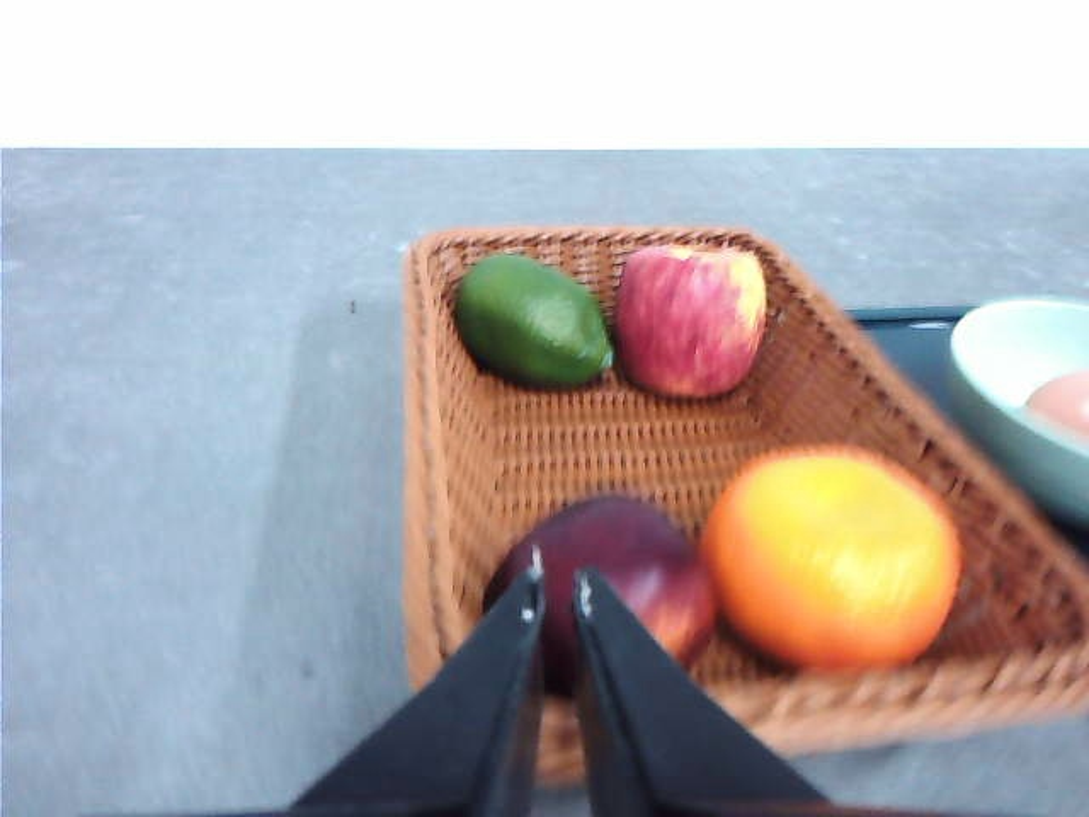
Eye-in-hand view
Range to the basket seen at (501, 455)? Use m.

0.340m

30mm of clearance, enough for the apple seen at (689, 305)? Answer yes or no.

no

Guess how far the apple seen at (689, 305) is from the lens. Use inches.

13.3in

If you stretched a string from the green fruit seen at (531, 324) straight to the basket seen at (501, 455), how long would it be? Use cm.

6.1cm

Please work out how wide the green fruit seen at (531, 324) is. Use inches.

2.2in

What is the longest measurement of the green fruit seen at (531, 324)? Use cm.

7.9cm

